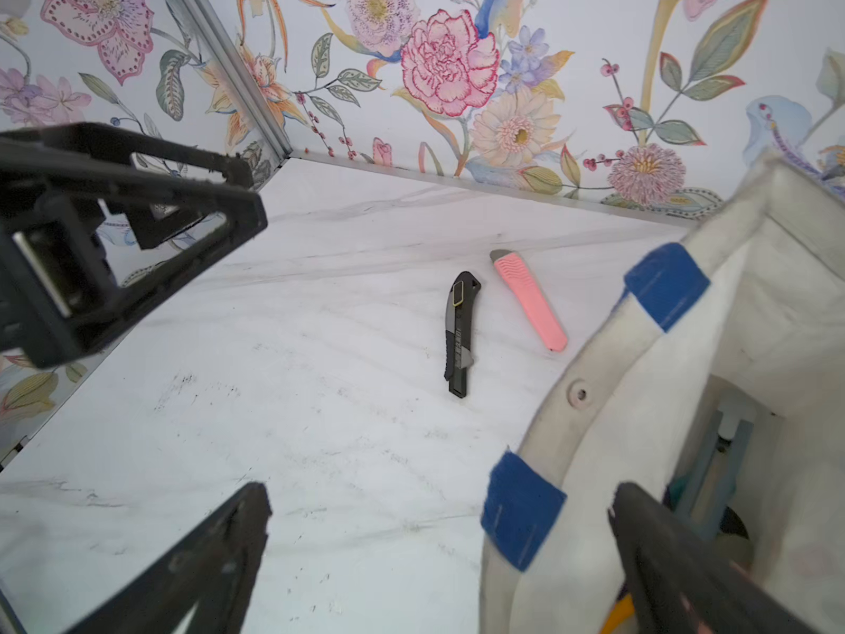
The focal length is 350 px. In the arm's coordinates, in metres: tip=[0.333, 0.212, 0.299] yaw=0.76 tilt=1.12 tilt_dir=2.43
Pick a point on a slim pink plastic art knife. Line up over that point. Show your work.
Slim pink plastic art knife: at (508, 260)
Where the gripper would land: (502, 564)
Gap right in the image ≈ 0.039 m
Gap up in the image ≈ 0.315 m
Image right, in the arm's axes = (cos(yaw), sin(yaw)) = (cos(0.76), sin(0.76)) = (0.725, 0.689)
Image up, in the arm's axes = (-sin(yaw), cos(yaw)) = (-0.689, 0.725)
Move = gap right * image right + gap up * image up = 0.039 * (0.725, 0.689) + 0.315 * (-0.689, 0.725) = (-0.189, 0.255) m
New position = tip + move = (0.333, 0.212) + (-0.189, 0.255) = (0.144, 0.467) m
Distance to move = sqrt((-0.189)^2 + 0.255^2) = 0.317 m
Lined up before moving (within 0.02 m)? 0.317 >= 0.02, so no
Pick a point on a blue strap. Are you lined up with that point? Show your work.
Blue strap: at (525, 500)
Where the gripper would land: (502, 564)
Gap right in the image ≈ 0.024 m
Gap up in the image ≈ 0.015 m
Image right, in the arm's axes = (cos(yaw), sin(yaw)) = (cos(0.76), sin(0.76)) = (0.725, 0.689)
Image up, in the arm's axes = (-sin(yaw), cos(yaw)) = (-0.689, 0.725)
Move = gap right * image right + gap up * image up = 0.024 * (0.725, 0.689) + 0.015 * (-0.689, 0.725) = (0.007, 0.027) m
New position = tip + move = (0.333, 0.212) + (0.007, 0.027) = (0.340, 0.239) m
Distance to move = sqrt(0.007^2 + 0.027^2) = 0.028 m
Lined up (within 0.02 m)? 0.028 >= 0.02, so no
